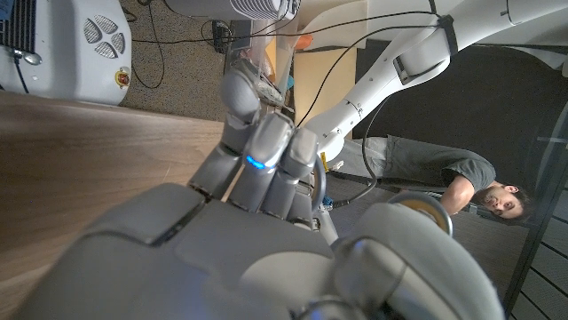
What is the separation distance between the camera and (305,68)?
1906mm

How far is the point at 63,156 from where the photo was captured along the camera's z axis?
0.138m

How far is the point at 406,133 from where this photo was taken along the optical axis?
5.644ft

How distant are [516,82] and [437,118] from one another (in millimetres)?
507

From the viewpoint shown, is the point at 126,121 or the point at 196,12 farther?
the point at 196,12

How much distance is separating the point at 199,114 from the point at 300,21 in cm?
94.6

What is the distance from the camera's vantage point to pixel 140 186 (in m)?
0.192

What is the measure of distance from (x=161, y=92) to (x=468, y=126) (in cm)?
216.6

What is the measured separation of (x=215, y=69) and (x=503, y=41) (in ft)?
6.533

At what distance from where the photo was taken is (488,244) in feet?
5.370

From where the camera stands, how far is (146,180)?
0.196 meters

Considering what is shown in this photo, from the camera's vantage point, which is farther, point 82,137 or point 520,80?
point 520,80

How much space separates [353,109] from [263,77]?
1.116m

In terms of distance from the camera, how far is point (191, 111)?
1.253 meters

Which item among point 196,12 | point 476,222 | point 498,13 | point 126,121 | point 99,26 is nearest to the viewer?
point 126,121

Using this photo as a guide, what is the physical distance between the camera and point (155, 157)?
0.200 m

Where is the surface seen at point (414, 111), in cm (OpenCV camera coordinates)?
(108.2, -43.7, 168.9)

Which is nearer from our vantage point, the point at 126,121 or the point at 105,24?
the point at 126,121

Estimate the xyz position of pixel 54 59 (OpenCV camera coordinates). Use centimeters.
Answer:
(-58.4, -25.0, 49.6)

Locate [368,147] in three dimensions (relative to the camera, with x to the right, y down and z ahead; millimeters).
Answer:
(656, -148, 1593)

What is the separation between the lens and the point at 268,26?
1.273 metres

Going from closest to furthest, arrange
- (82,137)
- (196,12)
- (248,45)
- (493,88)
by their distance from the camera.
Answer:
(82,137) → (196,12) → (248,45) → (493,88)

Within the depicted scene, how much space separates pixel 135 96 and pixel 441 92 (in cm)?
210.8
